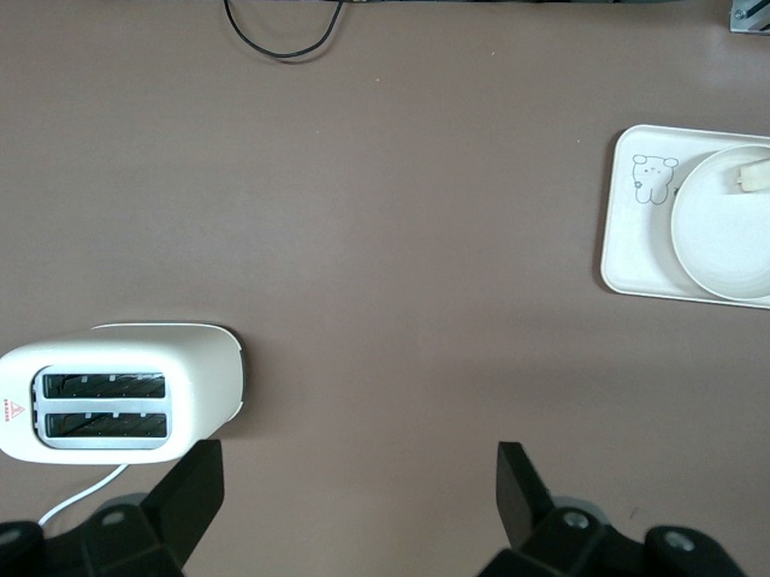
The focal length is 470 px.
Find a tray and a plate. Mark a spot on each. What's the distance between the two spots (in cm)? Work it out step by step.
Tray: at (632, 248), depth ~ 61.8 cm
Plate: at (722, 235), depth ~ 61.4 cm
Gap across the image ~ 12.1 cm
Depth gap = 61.8 - 61.4 = 0.4 cm
Straight-line distance = sqrt(gap across the image**2 + depth gap**2) = sqrt(12.1**2 + 0.4**2) = 12.1 cm
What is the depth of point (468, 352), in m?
0.63
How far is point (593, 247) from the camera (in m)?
0.62
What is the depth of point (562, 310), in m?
0.63
